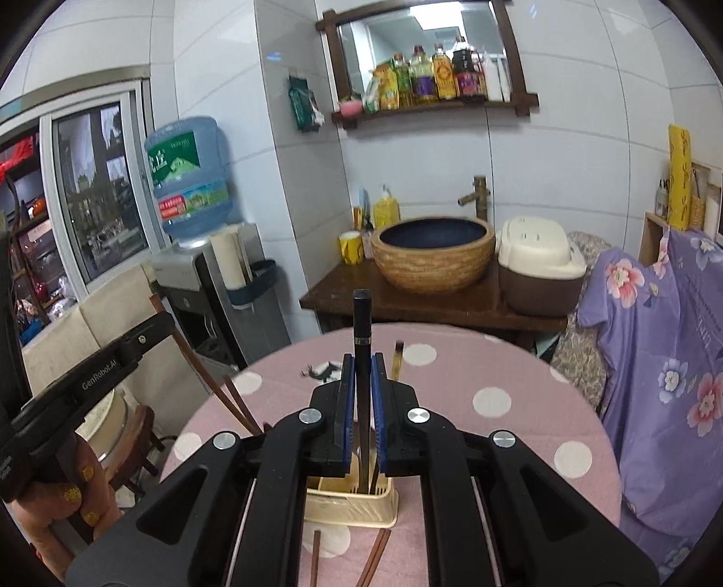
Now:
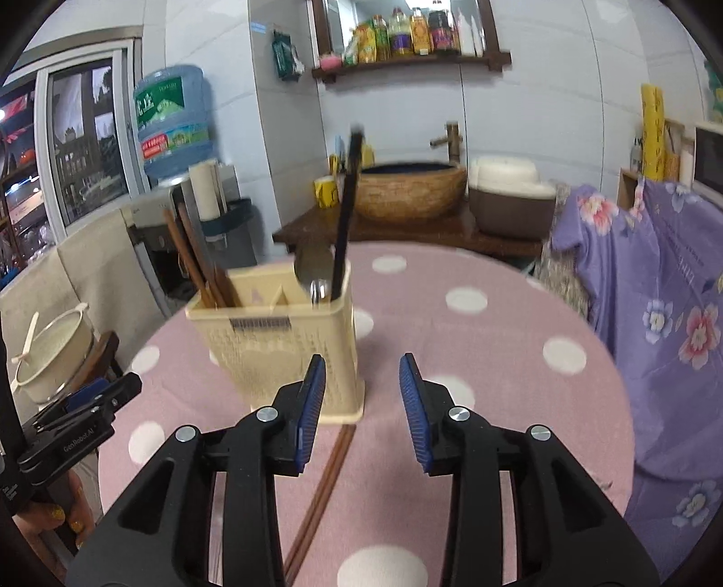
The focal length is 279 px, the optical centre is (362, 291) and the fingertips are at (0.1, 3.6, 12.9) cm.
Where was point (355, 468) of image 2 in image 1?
[390, 563]
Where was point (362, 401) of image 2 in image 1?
[396, 511]
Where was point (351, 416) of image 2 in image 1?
[387, 524]
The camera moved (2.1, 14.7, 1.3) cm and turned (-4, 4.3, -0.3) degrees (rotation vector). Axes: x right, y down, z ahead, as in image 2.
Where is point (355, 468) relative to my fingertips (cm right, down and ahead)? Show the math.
Same point in image 1: (390, 563)
Lens distortion: too large to triangulate
Estimated depth ≈ 22.4 cm
Right of the camera ≈ -0.6 cm
Down from the camera ≈ 16.7 cm
From the fingertips = (right, down, depth) − fingertips = (-0.6, 16.7, 22.4) − (0.1, 3.6, 12.9) = (-0.7, 13.1, 9.5) cm
Between the fingers? no
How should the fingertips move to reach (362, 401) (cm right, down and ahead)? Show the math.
Same point in image 1: (396, 511)
Lens distortion: too large to triangulate
Estimated depth ≈ 28.5 cm
Right of the camera ≈ 0.0 cm
Down from the camera ≈ 11.9 cm
From the fingertips = (right, down, depth) − fingertips = (0.0, 11.9, 28.5) − (0.1, 3.6, 12.9) = (-0.1, 8.3, 15.6) cm
Between the fingers? no
